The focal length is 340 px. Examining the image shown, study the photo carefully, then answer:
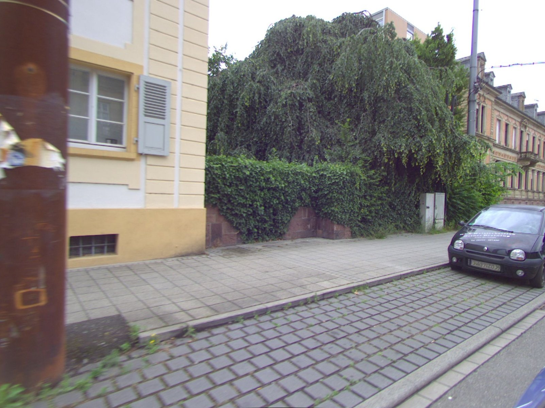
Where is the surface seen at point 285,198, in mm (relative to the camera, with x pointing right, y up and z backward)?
(356, 144, -8909)

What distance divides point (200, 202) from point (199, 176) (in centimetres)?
50

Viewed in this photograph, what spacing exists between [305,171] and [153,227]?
444 centimetres

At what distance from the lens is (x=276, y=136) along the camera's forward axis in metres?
11.2

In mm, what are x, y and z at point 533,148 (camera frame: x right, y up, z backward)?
(32791, 6668, -41212)

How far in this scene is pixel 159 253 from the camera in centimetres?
636

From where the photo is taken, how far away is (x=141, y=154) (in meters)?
6.12

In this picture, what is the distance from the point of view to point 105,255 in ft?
19.4

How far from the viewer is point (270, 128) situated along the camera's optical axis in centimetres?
1139

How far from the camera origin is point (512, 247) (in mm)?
5912

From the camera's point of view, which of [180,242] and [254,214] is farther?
[254,214]

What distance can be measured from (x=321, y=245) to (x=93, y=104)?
18.4ft

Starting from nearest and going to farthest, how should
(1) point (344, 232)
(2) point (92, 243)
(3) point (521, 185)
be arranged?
1. (2) point (92, 243)
2. (1) point (344, 232)
3. (3) point (521, 185)

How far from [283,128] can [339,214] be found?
3350 millimetres

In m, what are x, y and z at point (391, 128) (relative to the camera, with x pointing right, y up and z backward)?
(3.73, 2.28, -10.45)

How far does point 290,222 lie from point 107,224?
188 inches

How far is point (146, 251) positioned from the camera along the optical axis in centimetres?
621

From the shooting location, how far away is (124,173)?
5977 mm

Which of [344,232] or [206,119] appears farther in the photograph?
[344,232]

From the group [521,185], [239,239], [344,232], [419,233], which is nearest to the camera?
[239,239]

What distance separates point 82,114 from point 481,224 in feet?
25.9

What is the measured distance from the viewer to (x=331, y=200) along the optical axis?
946cm

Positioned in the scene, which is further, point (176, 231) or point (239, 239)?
point (239, 239)
